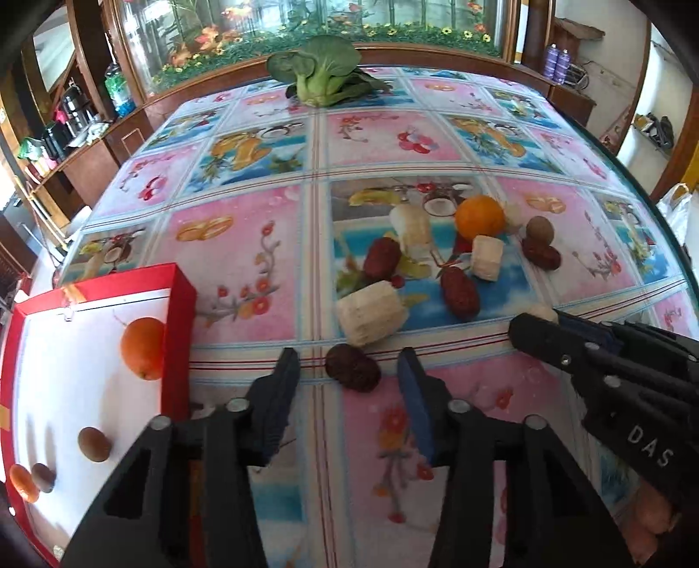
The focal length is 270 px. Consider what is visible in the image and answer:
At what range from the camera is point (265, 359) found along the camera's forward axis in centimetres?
13.2

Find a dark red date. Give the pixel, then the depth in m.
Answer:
(351, 367), 0.115 m

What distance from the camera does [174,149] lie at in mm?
280

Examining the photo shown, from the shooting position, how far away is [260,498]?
9.3 centimetres

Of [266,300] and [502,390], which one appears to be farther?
[266,300]

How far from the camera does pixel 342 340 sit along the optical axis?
13.5 cm

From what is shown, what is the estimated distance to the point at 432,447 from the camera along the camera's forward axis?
6.5 cm

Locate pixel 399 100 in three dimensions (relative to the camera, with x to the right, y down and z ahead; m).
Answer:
(0.074, -0.264, 0.306)

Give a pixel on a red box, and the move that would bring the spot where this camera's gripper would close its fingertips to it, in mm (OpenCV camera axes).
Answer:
(179, 306), offset (-93, -25, -1)

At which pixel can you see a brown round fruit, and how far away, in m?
(539,229), 0.147 m

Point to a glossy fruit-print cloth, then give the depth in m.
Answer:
[245,261], 0.167 m

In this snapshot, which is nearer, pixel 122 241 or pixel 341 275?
pixel 341 275

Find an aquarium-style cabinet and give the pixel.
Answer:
(305, 26)

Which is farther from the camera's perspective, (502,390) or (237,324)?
(237,324)

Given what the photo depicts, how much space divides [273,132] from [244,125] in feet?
0.211

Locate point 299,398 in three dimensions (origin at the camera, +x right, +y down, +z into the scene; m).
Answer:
(-0.023, 0.053, 0.121)

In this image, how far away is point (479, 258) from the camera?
13.3 centimetres

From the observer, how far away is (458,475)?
0.161 ft

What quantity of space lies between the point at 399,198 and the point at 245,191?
5.01 inches

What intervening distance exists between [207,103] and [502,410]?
0.610 m

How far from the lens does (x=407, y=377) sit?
0.100m

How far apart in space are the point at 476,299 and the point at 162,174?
1.135ft
